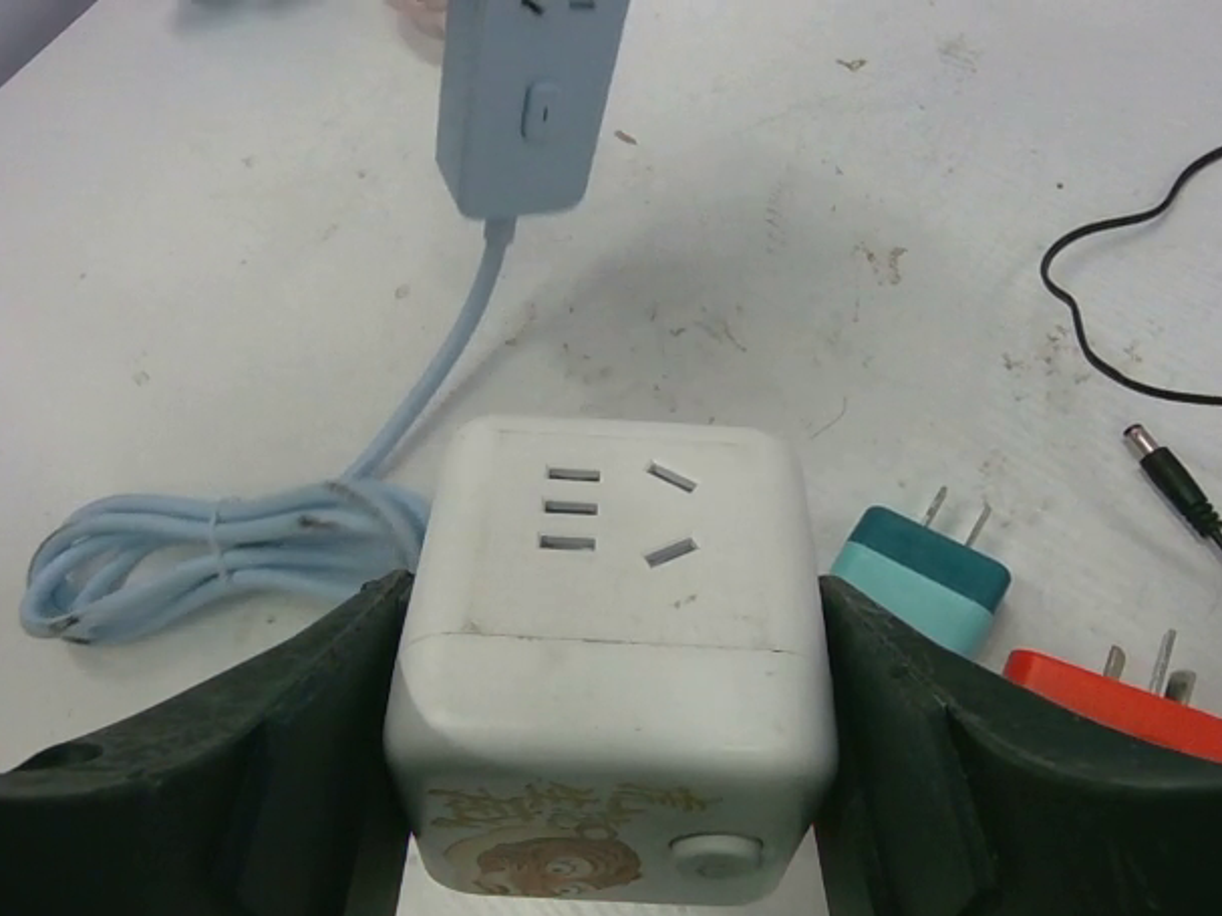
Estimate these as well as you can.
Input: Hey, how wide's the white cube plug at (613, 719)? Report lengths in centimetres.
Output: 5.4 cm.
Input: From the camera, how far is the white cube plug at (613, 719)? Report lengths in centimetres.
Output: 10.2 cm.
